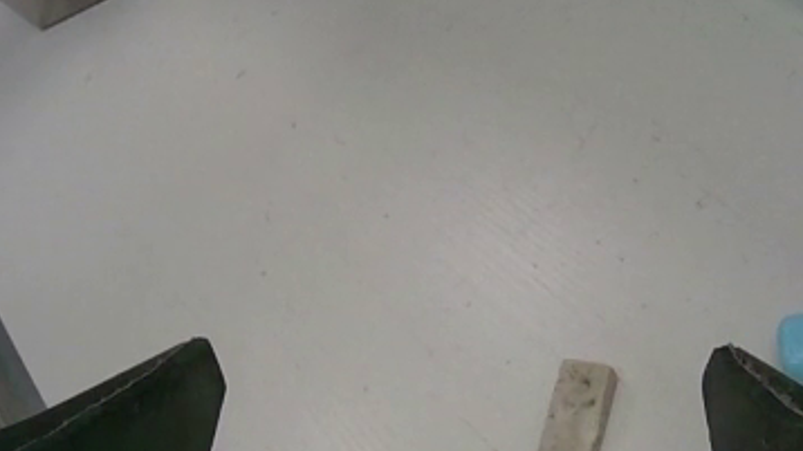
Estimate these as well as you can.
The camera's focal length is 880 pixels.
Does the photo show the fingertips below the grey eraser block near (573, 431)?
No

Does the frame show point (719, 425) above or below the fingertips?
Below

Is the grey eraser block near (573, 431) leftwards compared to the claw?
No

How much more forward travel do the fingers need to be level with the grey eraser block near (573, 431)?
77 millimeters

